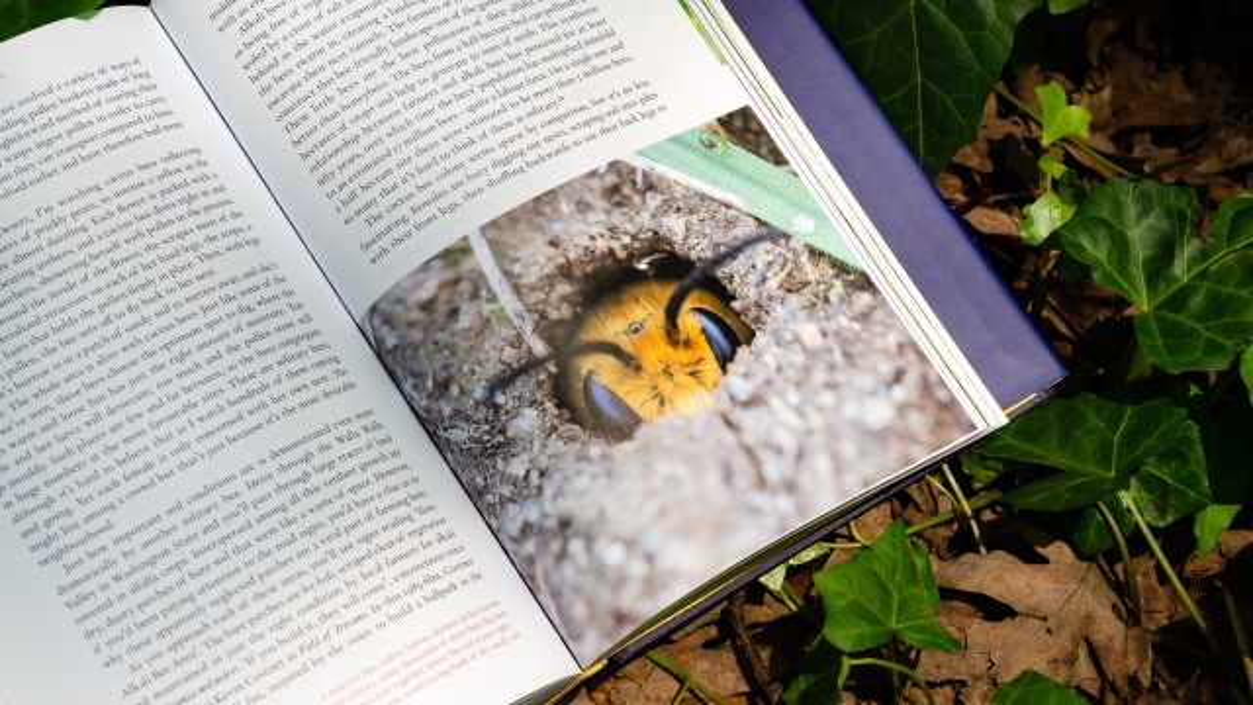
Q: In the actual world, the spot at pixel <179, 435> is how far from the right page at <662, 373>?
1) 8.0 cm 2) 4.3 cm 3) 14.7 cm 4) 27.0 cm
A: 3
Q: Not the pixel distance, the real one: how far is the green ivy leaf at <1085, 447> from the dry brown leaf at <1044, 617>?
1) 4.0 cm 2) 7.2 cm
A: 2
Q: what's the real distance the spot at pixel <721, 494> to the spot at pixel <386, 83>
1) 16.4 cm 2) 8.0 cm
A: 1
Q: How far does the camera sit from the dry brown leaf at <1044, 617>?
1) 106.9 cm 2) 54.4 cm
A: 2
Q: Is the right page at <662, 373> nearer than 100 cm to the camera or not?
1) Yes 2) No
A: 1
